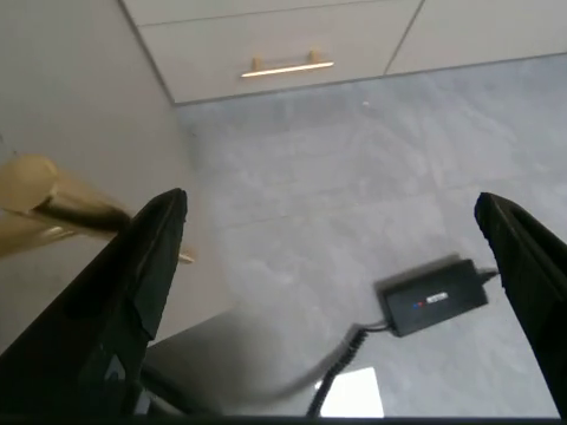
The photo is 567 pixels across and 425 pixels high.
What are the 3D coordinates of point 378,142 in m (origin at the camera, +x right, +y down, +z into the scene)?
(0.215, -0.158, 0.864)

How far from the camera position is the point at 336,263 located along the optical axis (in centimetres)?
80.7

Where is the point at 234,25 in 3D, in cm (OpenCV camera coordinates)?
(-6.3, -24.3, 50.4)

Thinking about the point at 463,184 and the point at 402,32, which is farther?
the point at 463,184

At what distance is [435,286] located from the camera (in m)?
0.791

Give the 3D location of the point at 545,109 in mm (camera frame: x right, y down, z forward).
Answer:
(650, -257, 919)

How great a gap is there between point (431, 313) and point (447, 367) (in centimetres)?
12.2

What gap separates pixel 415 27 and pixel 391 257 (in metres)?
0.449

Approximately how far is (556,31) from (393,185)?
1.370ft

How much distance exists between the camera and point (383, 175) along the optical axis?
2.783 feet

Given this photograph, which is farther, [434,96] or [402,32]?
[434,96]

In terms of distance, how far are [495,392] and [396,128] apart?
61.1cm

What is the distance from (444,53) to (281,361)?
2.186ft

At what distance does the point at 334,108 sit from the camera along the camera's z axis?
34.41 inches

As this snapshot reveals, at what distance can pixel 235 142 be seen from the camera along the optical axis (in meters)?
0.844

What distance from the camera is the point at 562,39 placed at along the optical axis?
71.7cm

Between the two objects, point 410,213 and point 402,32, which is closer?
point 402,32

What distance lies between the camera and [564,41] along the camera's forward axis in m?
0.722

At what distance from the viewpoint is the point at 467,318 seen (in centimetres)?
81.1

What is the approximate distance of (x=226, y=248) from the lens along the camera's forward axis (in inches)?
31.03

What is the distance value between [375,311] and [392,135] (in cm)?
39.4
